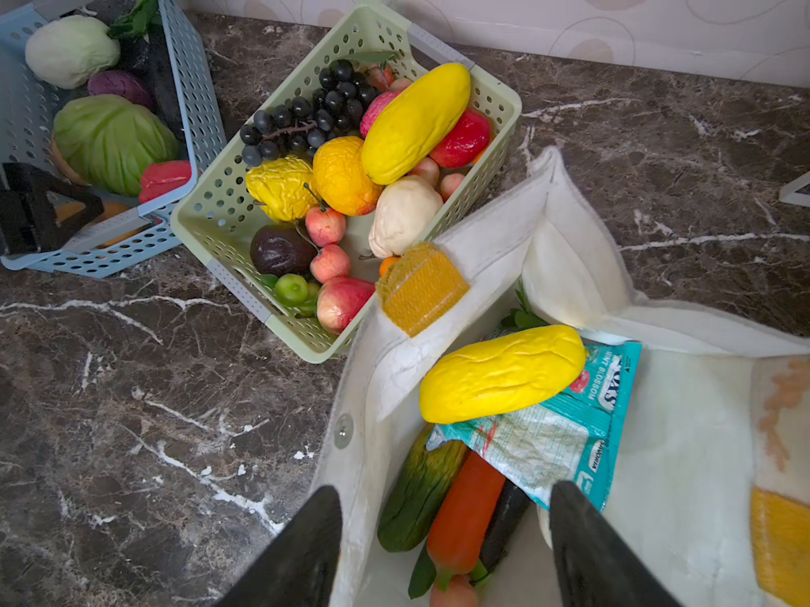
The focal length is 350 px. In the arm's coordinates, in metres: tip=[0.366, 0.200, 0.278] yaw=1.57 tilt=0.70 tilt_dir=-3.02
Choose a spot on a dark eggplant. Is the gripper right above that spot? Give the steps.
Dark eggplant: at (503, 517)
Spot straight below the gripper: (466, 431)
Error right in the image ≈ 0.028 m
Error up in the image ≈ -0.074 m
Image right, in the arm's axes = (cos(yaw), sin(yaw)) = (cos(1.57), sin(1.57)) = (0.001, 1.000)
Image up, in the arm's axes = (-sin(yaw), cos(yaw)) = (-1.000, 0.001)
Move = error right × image right + error up × image up = 0.028 × (0.001, 1.000) + (-0.074) × (-1.000, 0.001) = (0.074, 0.028) m
Goal = tip + move = (0.366, 0.200) + (0.074, 0.028) = (0.440, 0.228) m
Length of the move = √(0.074² + 0.028²) = 0.079 m
Lined up (within 0.02 m)? 0.079 ≥ 0.02, so no
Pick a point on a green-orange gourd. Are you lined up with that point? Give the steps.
Green-orange gourd: at (424, 496)
Spot straight below the gripper: (466, 431)
Error right in the image ≈ -0.037 m
Error up in the image ≈ -0.052 m
Image right, in the arm's axes = (cos(yaw), sin(yaw)) = (cos(1.57), sin(1.57)) = (0.001, 1.000)
Image up, in the arm's axes = (-sin(yaw), cos(yaw)) = (-1.000, 0.001)
Move = error right × image right + error up × image up = -0.037 × (0.001, 1.000) + (-0.052) × (-1.000, 0.001) = (0.052, -0.037) m
Goal = tip + move = (0.366, 0.200) + (0.052, -0.037) = (0.418, 0.163) m
Length of the move = √(0.052² + (-0.037)²) = 0.064 m
Lined up (within 0.02 m)? 0.064 ≥ 0.02, so no
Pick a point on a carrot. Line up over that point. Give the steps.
Carrot: at (466, 512)
Spot straight below the gripper: (466, 431)
Error right in the image ≈ -0.002 m
Error up in the image ≈ -0.062 m
Image right, in the arm's axes = (cos(yaw), sin(yaw)) = (cos(1.57), sin(1.57)) = (0.001, 1.000)
Image up, in the arm's axes = (-sin(yaw), cos(yaw)) = (-1.000, 0.001)
Move = error right × image right + error up × image up = -0.002 × (0.001, 1.000) + (-0.062) × (-1.000, 0.001) = (0.062, -0.002) m
Goal = tip + move = (0.366, 0.200) + (0.062, -0.002) = (0.428, 0.198) m
Length of the move = √(0.062² + (-0.002)²) = 0.062 m
Already lined up (within 0.02 m)? 0.062 ≥ 0.02, so no
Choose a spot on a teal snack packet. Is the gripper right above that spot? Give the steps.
Teal snack packet: at (551, 443)
Spot straight below the gripper: (466, 431)
Error right in the image ≈ 0.060 m
Error up in the image ≈ -0.007 m
Image right, in the arm's axes = (cos(yaw), sin(yaw)) = (cos(1.57), sin(1.57)) = (0.001, 1.000)
Image up, in the arm's axes = (-sin(yaw), cos(yaw)) = (-1.000, 0.001)
Move = error right × image right + error up × image up = 0.060 × (0.001, 1.000) + (-0.007) × (-1.000, 0.001) = (0.007, 0.060) m
Goal = tip + move = (0.366, 0.200) + (0.007, 0.060) = (0.373, 0.260) m
Length of the move = √(0.007² + 0.060²) = 0.060 m
Lined up (within 0.02 m)? 0.060 ≥ 0.02, so no
